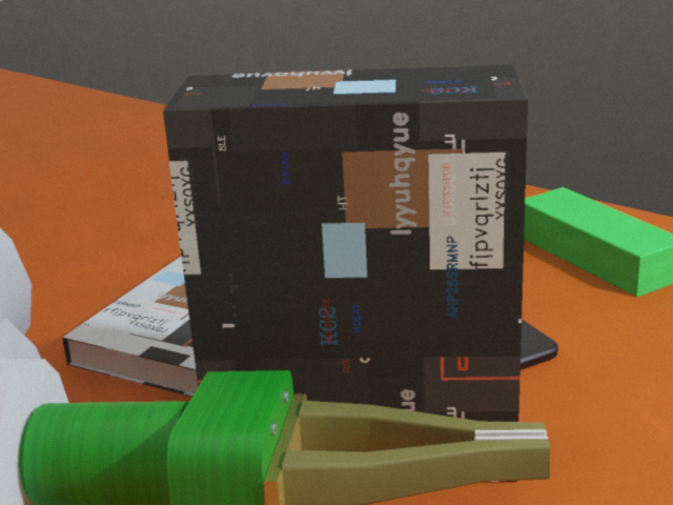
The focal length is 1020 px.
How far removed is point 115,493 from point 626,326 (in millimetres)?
383

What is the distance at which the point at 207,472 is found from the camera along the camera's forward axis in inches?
15.25

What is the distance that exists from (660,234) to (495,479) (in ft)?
1.226

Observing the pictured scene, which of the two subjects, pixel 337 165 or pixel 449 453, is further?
pixel 337 165

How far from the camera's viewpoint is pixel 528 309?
2.297 feet

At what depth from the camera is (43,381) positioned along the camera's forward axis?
1.475 feet

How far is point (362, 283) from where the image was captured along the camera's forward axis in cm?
48.7

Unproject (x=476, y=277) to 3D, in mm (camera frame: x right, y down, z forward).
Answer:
(66, 12, 482)

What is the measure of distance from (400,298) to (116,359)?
23.4cm

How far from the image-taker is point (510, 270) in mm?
479

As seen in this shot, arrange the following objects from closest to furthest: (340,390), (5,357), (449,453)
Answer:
1. (449,453)
2. (5,357)
3. (340,390)

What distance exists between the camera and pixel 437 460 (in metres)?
0.401

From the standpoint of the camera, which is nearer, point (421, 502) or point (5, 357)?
point (5, 357)

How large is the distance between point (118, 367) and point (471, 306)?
0.856 feet

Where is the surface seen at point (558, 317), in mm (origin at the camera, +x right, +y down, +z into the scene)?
(150, 44, 688)

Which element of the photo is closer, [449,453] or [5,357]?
[449,453]

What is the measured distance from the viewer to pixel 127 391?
0.631 metres

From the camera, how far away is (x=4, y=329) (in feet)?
1.548

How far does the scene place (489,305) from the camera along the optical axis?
488mm

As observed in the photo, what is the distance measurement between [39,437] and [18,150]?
2.335 ft

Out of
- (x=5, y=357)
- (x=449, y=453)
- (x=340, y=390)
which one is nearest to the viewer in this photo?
(x=449, y=453)

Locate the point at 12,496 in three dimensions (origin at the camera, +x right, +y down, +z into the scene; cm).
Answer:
(-13.2, 9.9, 41.4)

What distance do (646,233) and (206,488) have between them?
447 mm
